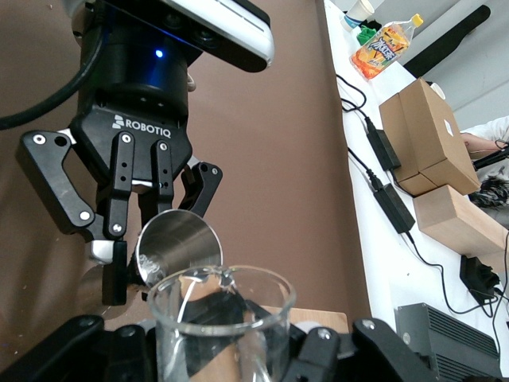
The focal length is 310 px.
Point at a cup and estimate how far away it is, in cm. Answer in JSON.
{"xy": [207, 318], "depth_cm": 12.3}
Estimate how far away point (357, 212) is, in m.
0.622
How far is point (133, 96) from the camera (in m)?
0.180
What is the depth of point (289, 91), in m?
0.646
